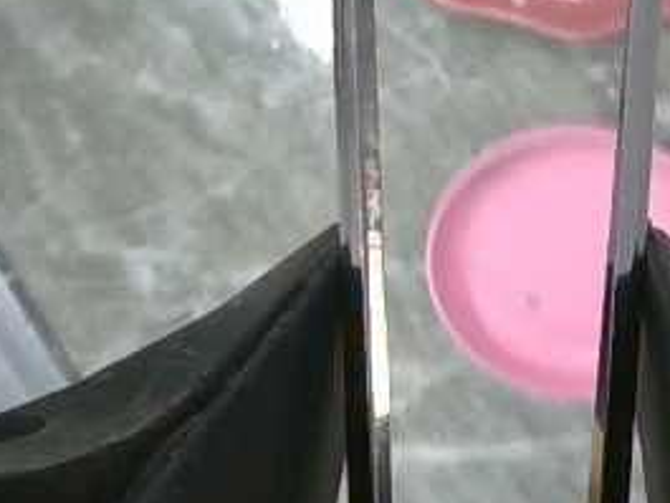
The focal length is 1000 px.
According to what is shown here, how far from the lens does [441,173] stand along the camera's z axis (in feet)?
1.283

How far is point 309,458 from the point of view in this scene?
0.389 ft

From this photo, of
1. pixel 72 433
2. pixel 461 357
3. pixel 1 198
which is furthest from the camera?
pixel 1 198

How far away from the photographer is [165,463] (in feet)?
0.252

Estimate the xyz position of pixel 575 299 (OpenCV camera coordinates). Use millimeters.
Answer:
(94, 19, 385)

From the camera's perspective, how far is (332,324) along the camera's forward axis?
0.129 metres

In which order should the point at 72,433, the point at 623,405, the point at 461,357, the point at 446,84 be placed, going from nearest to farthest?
1. the point at 72,433
2. the point at 623,405
3. the point at 446,84
4. the point at 461,357

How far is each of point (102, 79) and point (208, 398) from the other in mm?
347

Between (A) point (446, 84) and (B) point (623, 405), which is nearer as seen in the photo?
(B) point (623, 405)

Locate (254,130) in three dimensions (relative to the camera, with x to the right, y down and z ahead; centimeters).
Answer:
(-3.1, -4.9, 40.7)

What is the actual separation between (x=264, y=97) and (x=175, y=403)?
12.70 inches

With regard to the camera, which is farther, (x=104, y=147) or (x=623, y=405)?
(x=104, y=147)

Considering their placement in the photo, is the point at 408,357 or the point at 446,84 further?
the point at 408,357

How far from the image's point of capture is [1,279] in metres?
0.455

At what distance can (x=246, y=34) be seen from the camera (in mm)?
397

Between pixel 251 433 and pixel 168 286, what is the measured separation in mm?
345

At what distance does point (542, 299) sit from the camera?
0.389 metres

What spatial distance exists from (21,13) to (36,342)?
0.138m

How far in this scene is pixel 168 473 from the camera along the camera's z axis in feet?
0.251

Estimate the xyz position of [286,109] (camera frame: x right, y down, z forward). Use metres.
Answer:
(-0.018, -0.056, 0.401)

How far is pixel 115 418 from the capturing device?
86 millimetres

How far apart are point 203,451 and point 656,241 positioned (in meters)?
0.073

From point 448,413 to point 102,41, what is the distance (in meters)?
0.205
